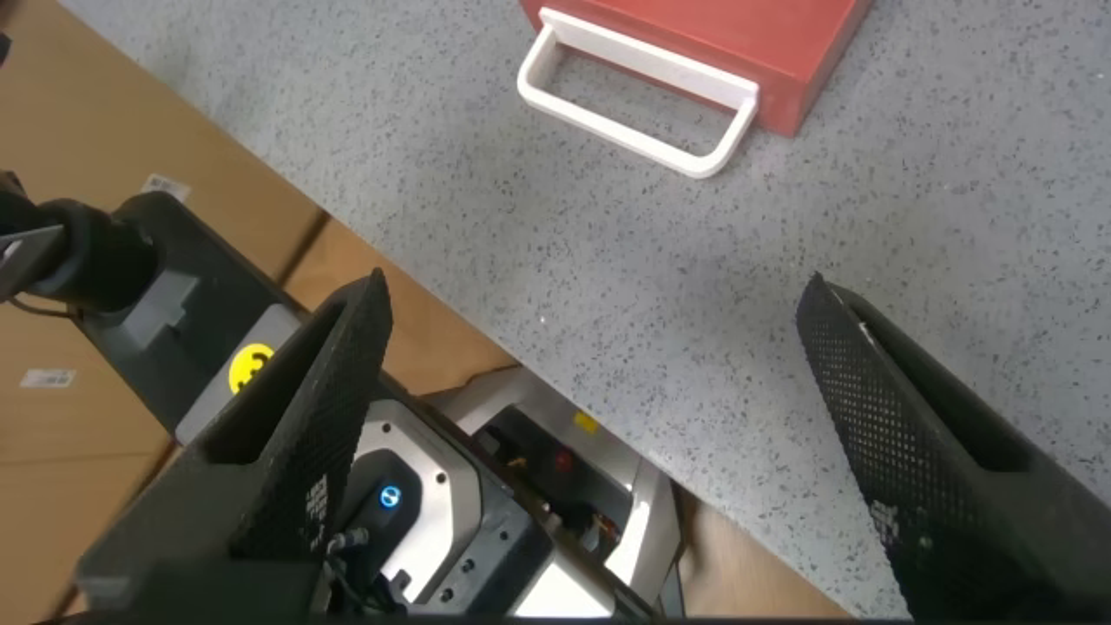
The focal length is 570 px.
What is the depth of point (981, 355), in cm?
30.0
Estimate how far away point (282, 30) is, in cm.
49.5
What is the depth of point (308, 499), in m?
0.081
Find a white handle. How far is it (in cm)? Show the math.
Position in the image: (688, 75)
Opposite edges: (618, 142), (653, 46)
Span in pixels = √((653 - 618)² + (142 - 46)²) = 102 px
True span ≈ 5.8 cm
Distance = focal length · true span / span in pixels = 570 · 5.8 / 102 = 32.4 cm
